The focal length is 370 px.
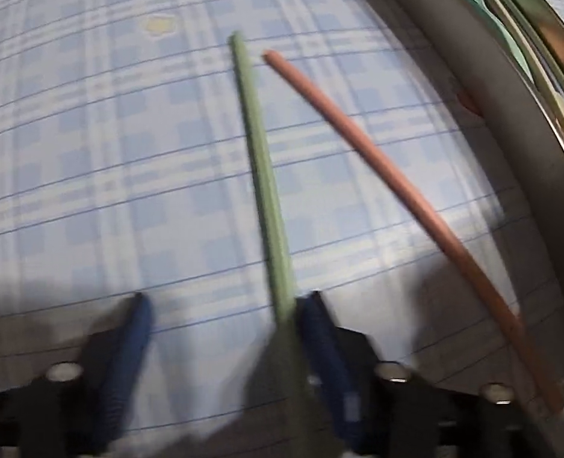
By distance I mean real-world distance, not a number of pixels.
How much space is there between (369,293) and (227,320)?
53 millimetres

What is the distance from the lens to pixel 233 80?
0.501ft

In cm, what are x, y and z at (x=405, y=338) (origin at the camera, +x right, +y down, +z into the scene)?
(4.9, 4.2, 13.4)

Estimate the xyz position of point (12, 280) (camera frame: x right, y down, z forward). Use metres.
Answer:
(-0.105, 0.022, 0.117)

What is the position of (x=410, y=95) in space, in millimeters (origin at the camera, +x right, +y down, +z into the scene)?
(64, -63, 164)

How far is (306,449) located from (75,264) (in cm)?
11.1

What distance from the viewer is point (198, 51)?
15.5 centimetres

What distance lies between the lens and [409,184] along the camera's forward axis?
0.149 meters

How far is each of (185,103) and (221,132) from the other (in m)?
0.021

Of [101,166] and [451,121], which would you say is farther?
[451,121]

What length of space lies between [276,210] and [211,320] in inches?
1.86

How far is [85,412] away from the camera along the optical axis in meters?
0.061

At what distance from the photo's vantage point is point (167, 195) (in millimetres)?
135

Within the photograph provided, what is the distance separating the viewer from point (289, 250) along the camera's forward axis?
137mm

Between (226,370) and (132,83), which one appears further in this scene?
(132,83)

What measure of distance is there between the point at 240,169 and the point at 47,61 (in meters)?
0.115

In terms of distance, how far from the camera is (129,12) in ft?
0.515

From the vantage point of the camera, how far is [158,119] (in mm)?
143

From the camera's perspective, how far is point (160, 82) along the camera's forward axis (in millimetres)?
148

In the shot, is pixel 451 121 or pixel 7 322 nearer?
pixel 7 322

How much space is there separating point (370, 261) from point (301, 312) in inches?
1.38
